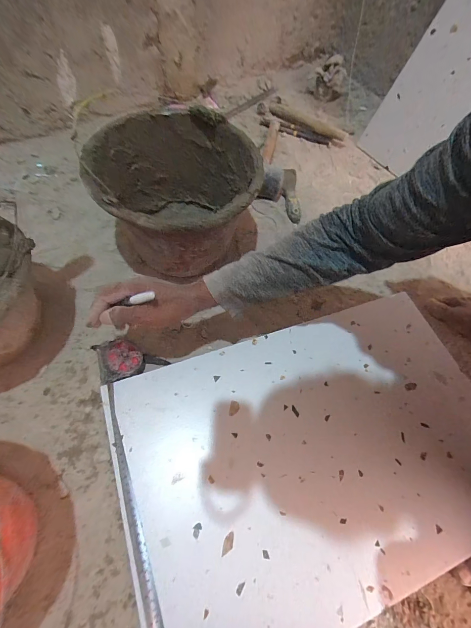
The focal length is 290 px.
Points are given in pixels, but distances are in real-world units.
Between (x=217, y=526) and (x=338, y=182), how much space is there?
79.6 cm

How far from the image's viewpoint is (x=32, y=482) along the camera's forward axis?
42.1 centimetres

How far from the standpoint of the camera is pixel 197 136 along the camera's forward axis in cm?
56.1

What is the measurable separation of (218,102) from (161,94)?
0.600 feet

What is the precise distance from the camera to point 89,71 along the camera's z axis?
2.371ft

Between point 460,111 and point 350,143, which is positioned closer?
point 460,111

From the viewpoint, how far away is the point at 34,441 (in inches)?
17.55

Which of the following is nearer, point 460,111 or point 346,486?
point 346,486

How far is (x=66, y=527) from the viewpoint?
1.310 feet

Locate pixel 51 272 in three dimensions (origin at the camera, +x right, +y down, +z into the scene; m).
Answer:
(-0.363, -0.081, 0.576)

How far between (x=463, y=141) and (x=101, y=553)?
1.991ft

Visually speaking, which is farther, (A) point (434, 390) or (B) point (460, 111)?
(B) point (460, 111)

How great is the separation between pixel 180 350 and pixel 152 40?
803 mm

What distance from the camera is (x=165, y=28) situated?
741 millimetres

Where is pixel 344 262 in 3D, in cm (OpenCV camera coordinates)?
(13.8, -6.5, 36.9)

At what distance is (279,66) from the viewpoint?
100.8 cm

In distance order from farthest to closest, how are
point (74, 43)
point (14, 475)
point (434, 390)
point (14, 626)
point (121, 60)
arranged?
point (121, 60) > point (74, 43) > point (434, 390) > point (14, 475) > point (14, 626)

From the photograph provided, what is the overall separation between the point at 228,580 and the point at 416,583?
0.818ft

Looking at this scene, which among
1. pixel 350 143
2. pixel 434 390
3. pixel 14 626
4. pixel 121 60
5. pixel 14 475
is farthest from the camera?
pixel 350 143

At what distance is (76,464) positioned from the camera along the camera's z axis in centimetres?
43.5

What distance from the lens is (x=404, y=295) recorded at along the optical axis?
599 mm

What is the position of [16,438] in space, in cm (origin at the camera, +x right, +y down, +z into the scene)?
(-33.3, 19.0, 44.5)

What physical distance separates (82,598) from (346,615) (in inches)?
13.04
